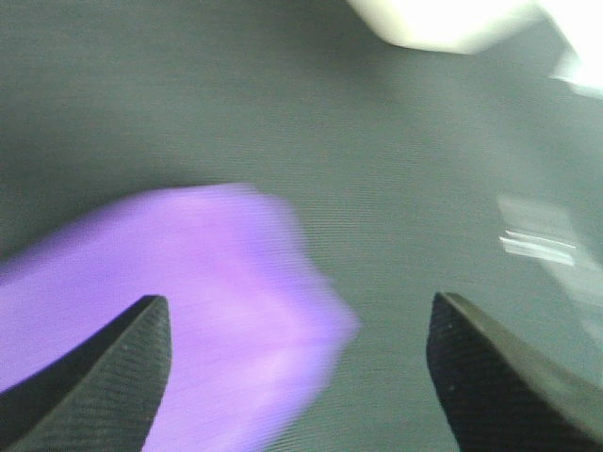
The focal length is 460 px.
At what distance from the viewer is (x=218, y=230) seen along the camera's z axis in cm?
26.2

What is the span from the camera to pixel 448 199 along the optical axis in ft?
1.137

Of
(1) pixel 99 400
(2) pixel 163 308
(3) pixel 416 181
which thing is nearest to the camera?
(1) pixel 99 400

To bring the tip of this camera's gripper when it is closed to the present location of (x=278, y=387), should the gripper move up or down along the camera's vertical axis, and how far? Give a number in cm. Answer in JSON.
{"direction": "down", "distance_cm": 6.9}

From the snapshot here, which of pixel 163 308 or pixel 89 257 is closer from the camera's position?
pixel 163 308

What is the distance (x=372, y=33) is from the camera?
345mm

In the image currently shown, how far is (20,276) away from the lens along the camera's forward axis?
0.210 meters

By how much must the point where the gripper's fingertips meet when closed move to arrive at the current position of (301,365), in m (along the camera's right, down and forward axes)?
(0.001, 0.061, 0.148)

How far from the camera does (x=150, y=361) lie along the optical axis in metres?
0.104

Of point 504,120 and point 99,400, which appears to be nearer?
point 99,400

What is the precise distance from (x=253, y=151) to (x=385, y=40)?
14.5 centimetres

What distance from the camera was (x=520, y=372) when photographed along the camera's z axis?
81 millimetres

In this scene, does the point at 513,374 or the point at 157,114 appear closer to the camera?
the point at 513,374

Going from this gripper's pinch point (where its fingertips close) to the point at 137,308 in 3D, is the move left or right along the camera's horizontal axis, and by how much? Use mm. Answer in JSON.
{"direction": "left", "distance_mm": 37}

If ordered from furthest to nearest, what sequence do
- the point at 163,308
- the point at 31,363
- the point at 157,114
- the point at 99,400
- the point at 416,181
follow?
the point at 416,181
the point at 157,114
the point at 31,363
the point at 163,308
the point at 99,400

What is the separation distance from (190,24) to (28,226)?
14.7 centimetres

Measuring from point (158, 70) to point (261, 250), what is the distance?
0.118 m

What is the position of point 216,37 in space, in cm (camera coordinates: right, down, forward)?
(-5.1, -10.3, 28.7)

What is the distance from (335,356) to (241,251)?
86 millimetres

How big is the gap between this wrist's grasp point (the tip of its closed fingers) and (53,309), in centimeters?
14.2

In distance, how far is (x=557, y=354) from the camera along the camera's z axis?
1.202 ft

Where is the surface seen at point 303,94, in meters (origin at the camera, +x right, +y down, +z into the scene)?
(0.003, -0.073, 0.308)

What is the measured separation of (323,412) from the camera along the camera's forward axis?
270 mm

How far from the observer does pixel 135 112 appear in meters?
0.251

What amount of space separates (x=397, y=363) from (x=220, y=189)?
15.7 cm

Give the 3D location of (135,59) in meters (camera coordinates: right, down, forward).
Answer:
(-0.091, -0.080, 0.259)

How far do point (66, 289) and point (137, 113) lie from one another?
0.319ft
